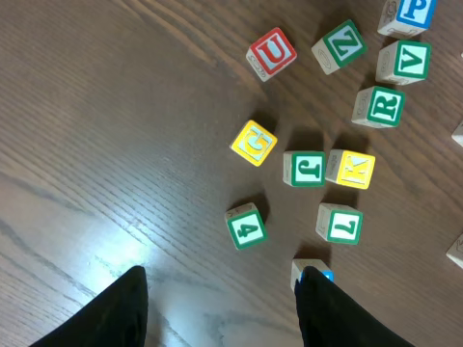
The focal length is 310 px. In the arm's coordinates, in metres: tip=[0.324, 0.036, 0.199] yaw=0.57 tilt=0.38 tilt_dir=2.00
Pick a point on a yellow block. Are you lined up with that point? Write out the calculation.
Yellow block: pixel (255, 141)
Going straight down, the gripper lands at: (207, 191)
Offset right in the picture: about 0.040 m
Offset up in the picture: about 0.048 m
Picture right, in the arm's axes = (cos(yaw), sin(yaw)) = (cos(0.57), sin(0.57)) = (0.842, 0.540)
Picture up, in the arm's axes = (-sin(yaw), cos(yaw)) = (-0.540, 0.842)
Move = offset right * picture right + offset up * picture up = 0.040 * (0.842, 0.540) + 0.048 * (-0.540, 0.842) = (0.008, 0.062) m
New position = tip + move = (0.324, 0.036) + (0.008, 0.062) = (0.332, 0.098) m
Length of the move = sqrt(0.008^2 + 0.062^2) = 0.063 m
Lined up (within 0.02 m)? 0.063 >= 0.02, so no
